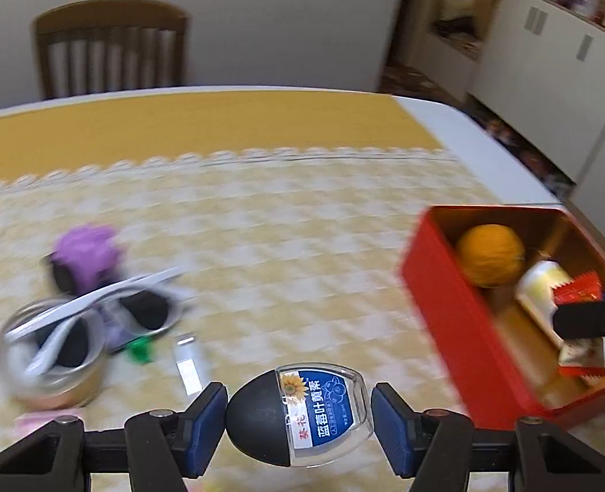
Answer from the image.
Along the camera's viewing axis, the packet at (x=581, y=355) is 0.157 m out.
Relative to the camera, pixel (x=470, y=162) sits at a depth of 0.541 m.
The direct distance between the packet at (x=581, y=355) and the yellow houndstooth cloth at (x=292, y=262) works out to 0.234 m.
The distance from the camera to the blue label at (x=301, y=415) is 0.131 m.
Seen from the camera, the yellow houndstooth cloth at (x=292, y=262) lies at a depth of 0.349 m.
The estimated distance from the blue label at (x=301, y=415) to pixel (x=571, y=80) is 2.355 m.
